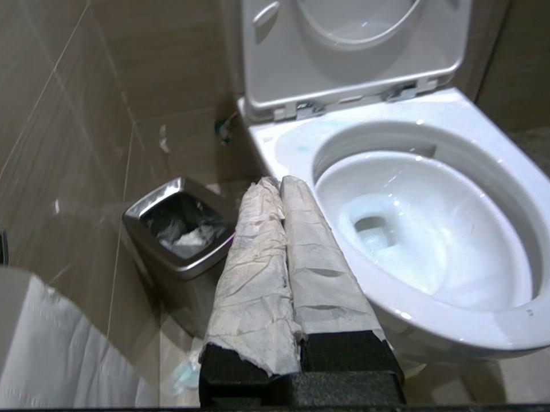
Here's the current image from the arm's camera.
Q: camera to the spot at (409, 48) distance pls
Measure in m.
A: ~0.664 meters
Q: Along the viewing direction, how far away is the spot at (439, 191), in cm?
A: ~68.9 centimeters
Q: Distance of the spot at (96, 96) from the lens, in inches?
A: ~27.9 inches
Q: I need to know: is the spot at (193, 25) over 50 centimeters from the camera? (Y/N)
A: Y
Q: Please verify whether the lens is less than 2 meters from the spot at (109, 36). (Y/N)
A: Y
